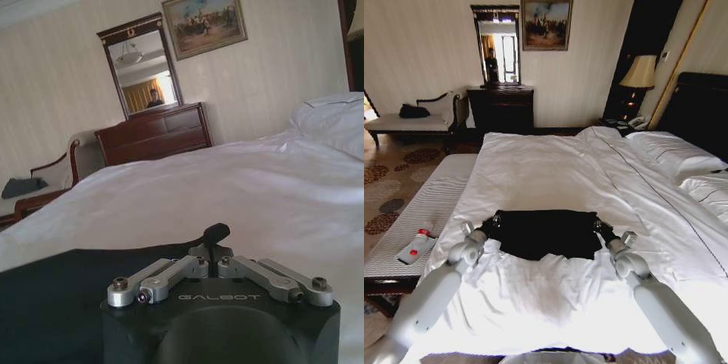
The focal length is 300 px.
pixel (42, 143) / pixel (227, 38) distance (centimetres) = 254
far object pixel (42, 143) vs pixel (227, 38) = pixel (42, 143)
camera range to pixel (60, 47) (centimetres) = 344
